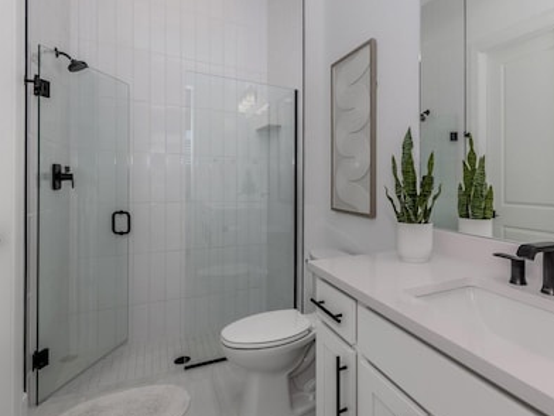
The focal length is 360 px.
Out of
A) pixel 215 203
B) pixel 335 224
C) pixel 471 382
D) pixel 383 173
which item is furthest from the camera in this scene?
pixel 215 203

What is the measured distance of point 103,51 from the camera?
2.65 metres

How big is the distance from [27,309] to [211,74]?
1.83 meters

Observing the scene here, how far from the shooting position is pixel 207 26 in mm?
2876

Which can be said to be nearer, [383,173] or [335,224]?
[383,173]

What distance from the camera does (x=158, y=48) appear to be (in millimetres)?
2767

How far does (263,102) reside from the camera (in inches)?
102

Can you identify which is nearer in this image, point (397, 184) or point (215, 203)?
point (397, 184)

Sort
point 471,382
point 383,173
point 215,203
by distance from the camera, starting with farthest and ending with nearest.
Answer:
point 215,203 > point 383,173 > point 471,382

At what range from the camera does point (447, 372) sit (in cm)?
63

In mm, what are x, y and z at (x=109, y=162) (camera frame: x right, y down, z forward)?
(-1060, -307, 2582)

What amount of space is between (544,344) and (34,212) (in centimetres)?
220

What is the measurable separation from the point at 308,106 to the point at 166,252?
1.50m

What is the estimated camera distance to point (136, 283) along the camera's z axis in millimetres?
2799

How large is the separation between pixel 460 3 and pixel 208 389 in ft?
7.34

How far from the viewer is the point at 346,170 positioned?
1.99 meters

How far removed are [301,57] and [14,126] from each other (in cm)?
163

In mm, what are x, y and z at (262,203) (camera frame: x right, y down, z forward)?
(-79, -38, 2667)

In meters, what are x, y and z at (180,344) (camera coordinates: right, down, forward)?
(-0.65, 0.97, 2.75)

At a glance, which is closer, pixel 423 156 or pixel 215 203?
pixel 423 156

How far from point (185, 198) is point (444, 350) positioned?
2393 millimetres

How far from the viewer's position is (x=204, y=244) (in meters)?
2.63

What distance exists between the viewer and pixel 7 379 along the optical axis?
5.93 feet
